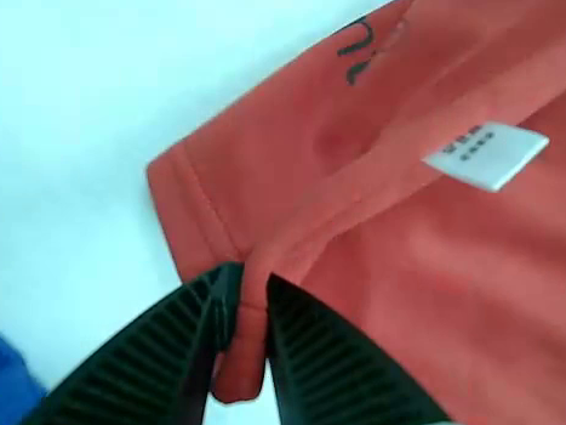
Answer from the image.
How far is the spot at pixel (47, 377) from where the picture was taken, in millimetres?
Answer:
240 mm
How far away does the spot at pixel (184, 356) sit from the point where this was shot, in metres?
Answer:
0.100 m
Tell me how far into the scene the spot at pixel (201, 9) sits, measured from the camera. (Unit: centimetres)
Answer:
20.0 cm
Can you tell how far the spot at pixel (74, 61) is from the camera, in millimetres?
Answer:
210 mm
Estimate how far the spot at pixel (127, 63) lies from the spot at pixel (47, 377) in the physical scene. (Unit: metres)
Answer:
0.140 m
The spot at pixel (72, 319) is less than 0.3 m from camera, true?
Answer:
Yes
